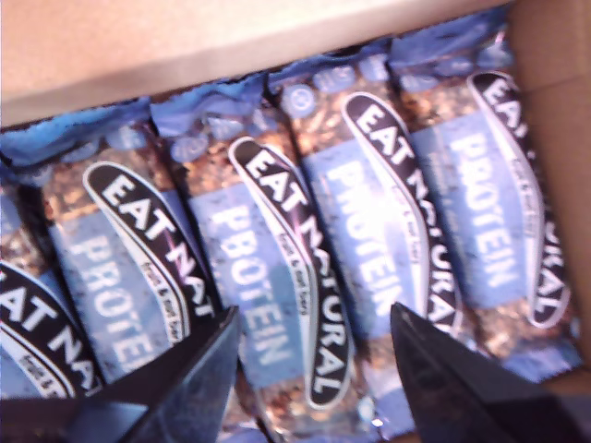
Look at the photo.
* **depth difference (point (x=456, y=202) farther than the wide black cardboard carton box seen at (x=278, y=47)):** 3 cm
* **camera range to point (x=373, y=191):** 14 cm
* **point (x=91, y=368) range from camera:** 13 cm
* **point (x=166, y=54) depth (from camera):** 9 cm
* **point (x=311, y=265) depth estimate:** 14 cm
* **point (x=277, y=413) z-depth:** 14 cm
